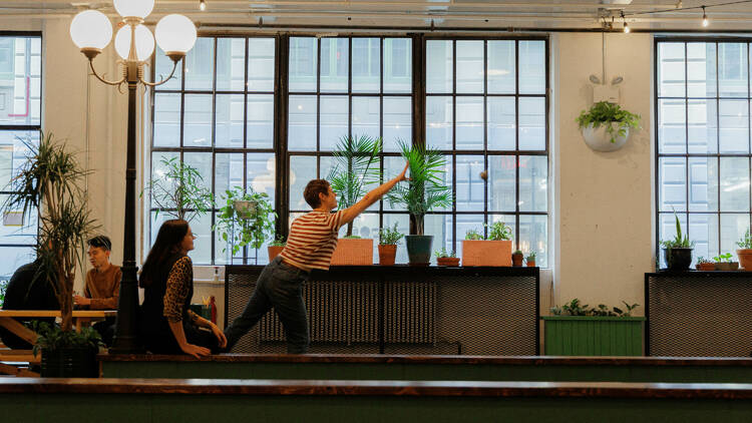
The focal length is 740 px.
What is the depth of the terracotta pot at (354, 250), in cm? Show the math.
Opposite edges: (333, 251), (373, 251)
Physical size ≈ 38.0 cm
Apparent size = 373 - 333 = 40 px
Depth = focal length · physical size / apparent size = 740 · 38.0 / 40 = 703.0 cm
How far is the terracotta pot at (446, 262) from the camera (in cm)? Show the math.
Opposite edges: (436, 261), (459, 262)
Physical size ≈ 22.9 cm
Apparent size = √((459 - 436)² + (262 - 261)²) = 23 px
Depth = focal length · physical size / apparent size = 740 · 22.9 / 23 = 736.8 cm
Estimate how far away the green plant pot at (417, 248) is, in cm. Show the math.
Opposite edges: (419, 234), (419, 265)
Physical size ≈ 29.5 cm
Apparent size = 265 - 234 = 31 px
Depth = focal length · physical size / apparent size = 740 · 29.5 / 31 = 704.2 cm
